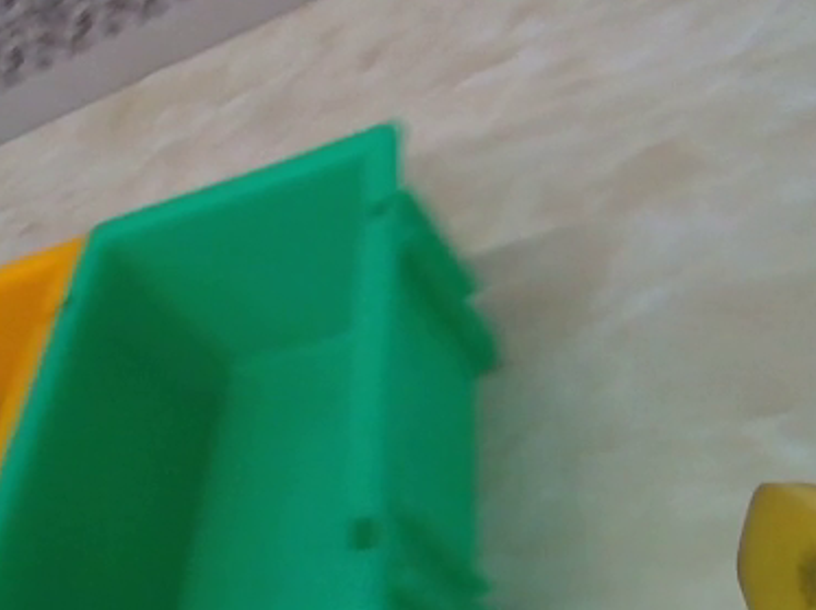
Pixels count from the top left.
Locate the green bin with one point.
(274, 501)
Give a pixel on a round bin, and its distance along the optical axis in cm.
Not in frame.
